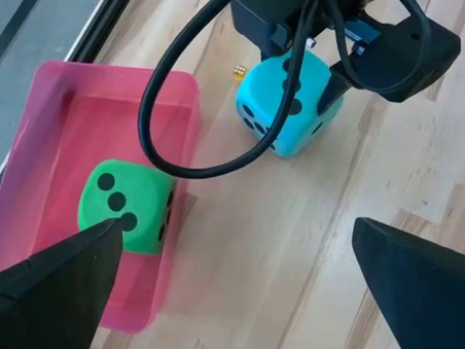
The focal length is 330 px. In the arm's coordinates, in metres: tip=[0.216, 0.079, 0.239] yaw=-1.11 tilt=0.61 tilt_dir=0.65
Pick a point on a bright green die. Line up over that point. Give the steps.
Bright green die: at (130, 206)
Spot straight below the gripper: (253, 248)
Error right in the picture ~ -0.107 m
Error up in the picture ~ 0.036 m
Picture right, in the arm's axes = (cos(yaw), sin(yaw)) = (cos(-1.11), sin(-1.11)) = (0.445, -0.896)
Picture up, in the arm's axes = (-sin(yaw), cos(yaw)) = (0.896, 0.445)
Move = error right * picture right + error up * picture up = -0.107 * (0.445, -0.896) + 0.036 * (0.896, 0.445) = (-0.015, 0.112) m
Goal = tip + move = (0.216, 0.079) + (-0.015, 0.112) = (0.201, 0.191) m
Distance to move = sqrt((-0.015)**2 + 0.112**2) = 0.113 m
Lined up to begin with (within 0.02 m)? 0.113 >= 0.02, so no
